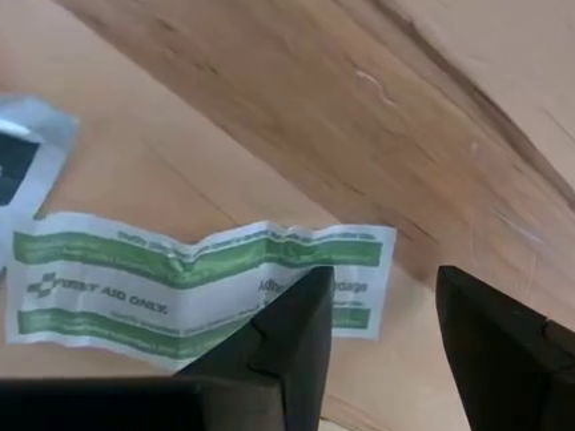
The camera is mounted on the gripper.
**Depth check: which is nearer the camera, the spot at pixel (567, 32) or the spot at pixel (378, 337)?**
The spot at pixel (567, 32)

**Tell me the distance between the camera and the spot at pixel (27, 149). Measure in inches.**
3.5 inches

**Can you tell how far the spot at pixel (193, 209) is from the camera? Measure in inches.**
3.8 inches

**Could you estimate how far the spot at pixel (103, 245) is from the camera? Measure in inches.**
3.8 inches

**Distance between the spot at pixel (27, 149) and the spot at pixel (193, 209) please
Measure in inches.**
1.3 inches

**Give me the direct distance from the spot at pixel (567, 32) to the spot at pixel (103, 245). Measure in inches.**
4.2 inches

